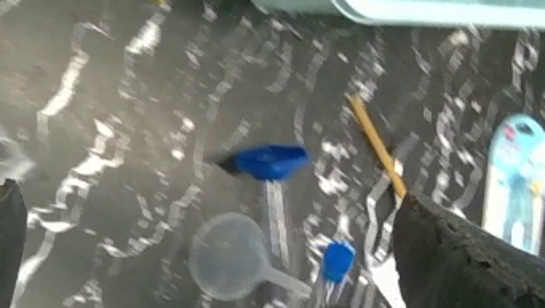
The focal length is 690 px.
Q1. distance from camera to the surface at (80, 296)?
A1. approximately 46.4cm

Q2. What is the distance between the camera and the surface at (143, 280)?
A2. approximately 48.7cm

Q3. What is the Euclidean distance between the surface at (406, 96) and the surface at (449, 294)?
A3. approximately 49.7cm

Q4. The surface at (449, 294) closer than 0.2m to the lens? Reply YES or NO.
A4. YES

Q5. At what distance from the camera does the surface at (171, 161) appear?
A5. approximately 49.1cm

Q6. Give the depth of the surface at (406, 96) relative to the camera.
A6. approximately 60.1cm

